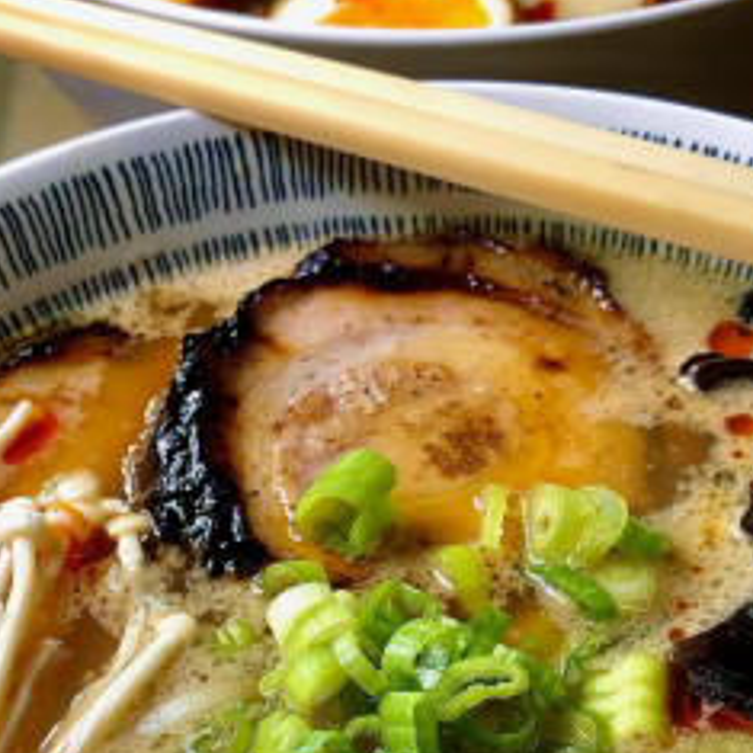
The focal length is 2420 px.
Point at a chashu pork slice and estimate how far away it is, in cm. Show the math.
Location: (398, 395)
Endpoints: (155, 446), (648, 338)
Size in the image = √((648 - 155)² + (446 - 338)²) = 505 px
Physical size ≈ 5.9 cm
Distance from the camera = focal length × physical size / size in the image = 2420 × 5.9 / 505 = 28.3 cm
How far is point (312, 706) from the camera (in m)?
0.252
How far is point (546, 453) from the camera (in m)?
0.277
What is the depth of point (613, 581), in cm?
26.4
